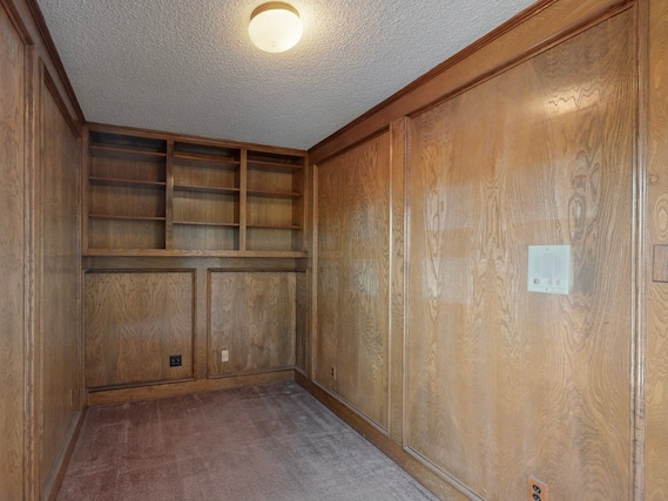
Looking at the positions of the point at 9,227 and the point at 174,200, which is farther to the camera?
the point at 174,200

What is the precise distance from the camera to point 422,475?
2.26 meters

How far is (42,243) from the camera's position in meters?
1.94

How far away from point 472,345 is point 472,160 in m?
0.93

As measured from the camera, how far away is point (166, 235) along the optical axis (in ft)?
11.4

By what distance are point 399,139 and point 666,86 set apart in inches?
55.9

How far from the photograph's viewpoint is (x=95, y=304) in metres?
3.42

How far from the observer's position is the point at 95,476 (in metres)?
2.33

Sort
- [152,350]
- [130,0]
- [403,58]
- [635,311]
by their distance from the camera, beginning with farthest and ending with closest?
1. [152,350]
2. [403,58]
3. [130,0]
4. [635,311]

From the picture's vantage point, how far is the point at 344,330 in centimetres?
323

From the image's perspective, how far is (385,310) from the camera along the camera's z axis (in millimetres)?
2678

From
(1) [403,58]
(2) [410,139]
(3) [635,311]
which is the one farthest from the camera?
(2) [410,139]

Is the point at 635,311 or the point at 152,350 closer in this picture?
the point at 635,311

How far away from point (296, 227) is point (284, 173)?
2.15ft

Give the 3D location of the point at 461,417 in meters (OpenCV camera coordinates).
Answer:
(0.65, 0.85, 2.03)

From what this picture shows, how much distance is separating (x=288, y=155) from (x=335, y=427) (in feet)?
8.24

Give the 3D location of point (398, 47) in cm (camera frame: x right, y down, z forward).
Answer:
(32, -100, 196)

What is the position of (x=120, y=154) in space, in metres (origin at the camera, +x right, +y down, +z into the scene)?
(-1.88, -0.85, 3.53)

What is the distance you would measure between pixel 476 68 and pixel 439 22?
0.31 meters

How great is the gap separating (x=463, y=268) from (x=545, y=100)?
843 millimetres

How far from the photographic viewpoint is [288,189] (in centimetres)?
423

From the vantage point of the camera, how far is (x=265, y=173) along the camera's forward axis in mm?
4148

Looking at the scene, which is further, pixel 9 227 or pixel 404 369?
pixel 404 369
